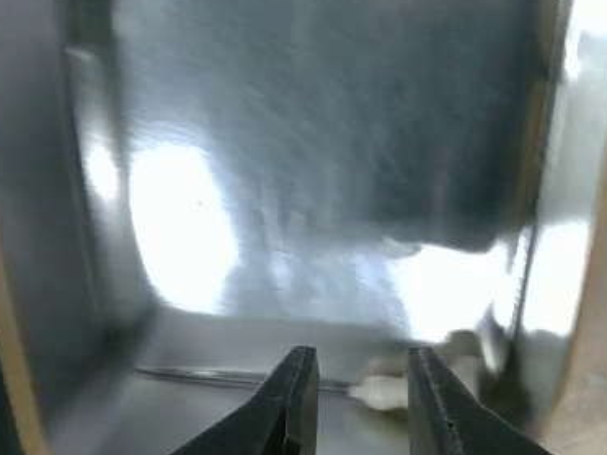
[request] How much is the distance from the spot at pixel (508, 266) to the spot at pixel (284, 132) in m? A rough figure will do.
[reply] 0.07
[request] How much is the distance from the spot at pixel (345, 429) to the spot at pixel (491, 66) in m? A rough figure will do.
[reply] 0.10
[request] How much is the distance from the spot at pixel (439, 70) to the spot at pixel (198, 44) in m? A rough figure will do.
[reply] 0.06
